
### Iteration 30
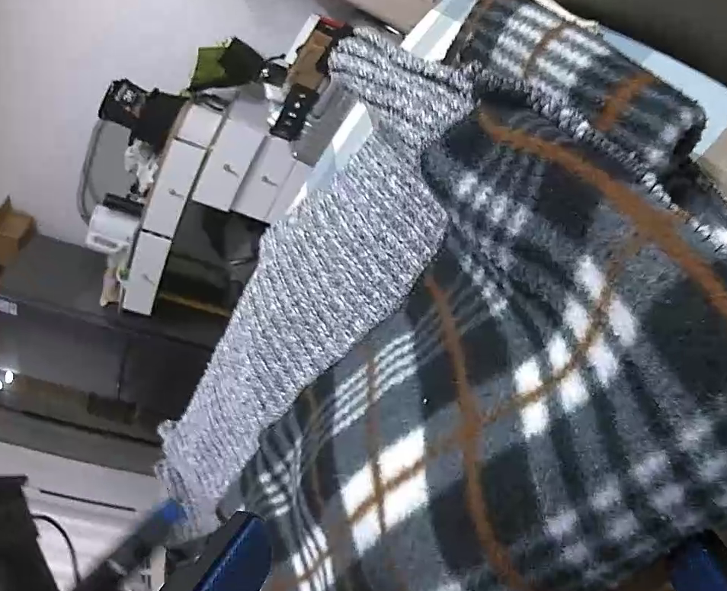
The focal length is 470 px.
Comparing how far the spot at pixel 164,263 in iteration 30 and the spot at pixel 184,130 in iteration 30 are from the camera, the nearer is the spot at pixel 184,130 in iteration 30.

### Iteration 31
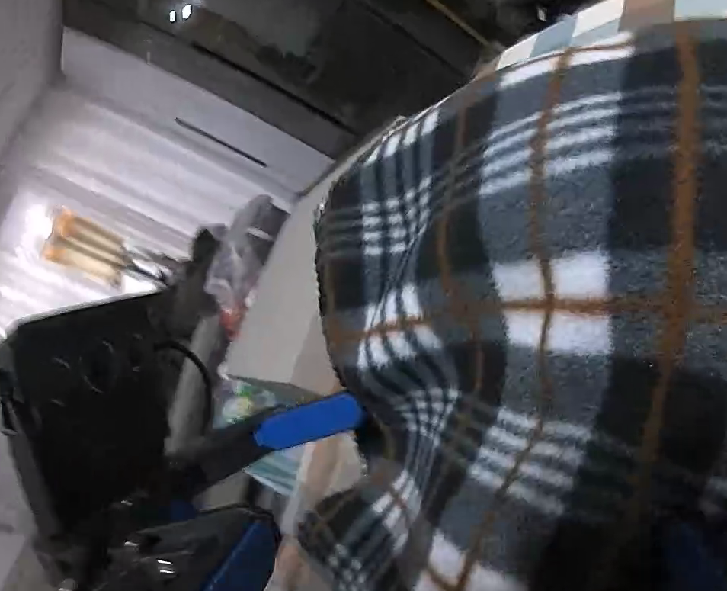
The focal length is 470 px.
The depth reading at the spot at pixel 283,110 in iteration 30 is 1.33 m.
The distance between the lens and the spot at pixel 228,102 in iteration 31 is 2.63 m.
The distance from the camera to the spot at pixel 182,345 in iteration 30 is 2.06 m.
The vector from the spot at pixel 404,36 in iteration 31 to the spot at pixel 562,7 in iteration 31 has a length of 0.65 m.
